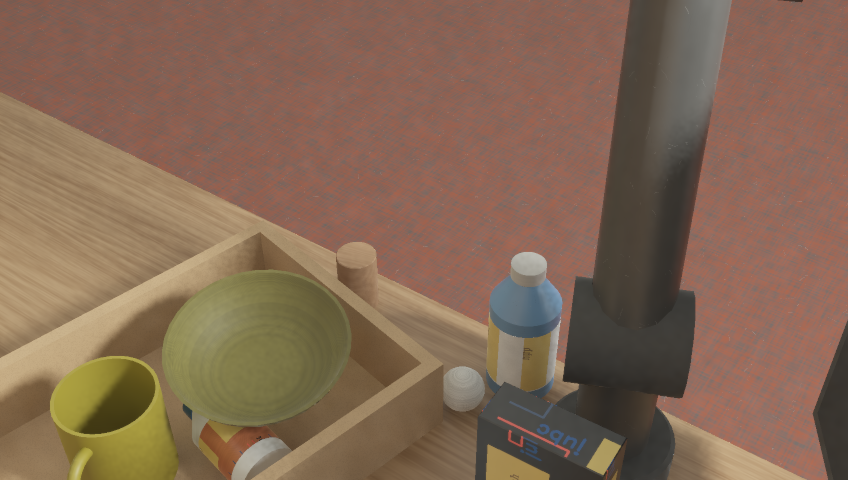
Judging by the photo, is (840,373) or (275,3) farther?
(275,3)

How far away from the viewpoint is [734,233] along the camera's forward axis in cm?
225.9

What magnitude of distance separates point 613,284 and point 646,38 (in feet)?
0.590

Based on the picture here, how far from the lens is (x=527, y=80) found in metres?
2.755

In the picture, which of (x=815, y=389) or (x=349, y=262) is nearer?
(x=349, y=262)

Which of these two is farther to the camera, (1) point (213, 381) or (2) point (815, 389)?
(2) point (815, 389)

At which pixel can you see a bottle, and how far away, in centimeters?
(524,328), 85.2 centimeters

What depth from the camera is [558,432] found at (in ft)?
2.205

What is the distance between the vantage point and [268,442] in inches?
32.07

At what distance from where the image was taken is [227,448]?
81.6 cm

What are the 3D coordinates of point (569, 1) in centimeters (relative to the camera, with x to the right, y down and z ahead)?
(44.7, -73.3, 310.2)

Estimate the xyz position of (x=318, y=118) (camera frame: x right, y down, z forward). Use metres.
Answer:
(-0.274, -0.315, 2.620)

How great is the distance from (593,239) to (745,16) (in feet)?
3.872

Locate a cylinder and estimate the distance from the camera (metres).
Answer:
[359, 270], 0.963 metres

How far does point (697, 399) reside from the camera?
6.210 ft

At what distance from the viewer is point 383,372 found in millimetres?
915

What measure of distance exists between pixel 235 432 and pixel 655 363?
0.340 meters

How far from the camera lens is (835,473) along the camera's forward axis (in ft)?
2.431

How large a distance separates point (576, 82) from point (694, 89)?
2137 mm
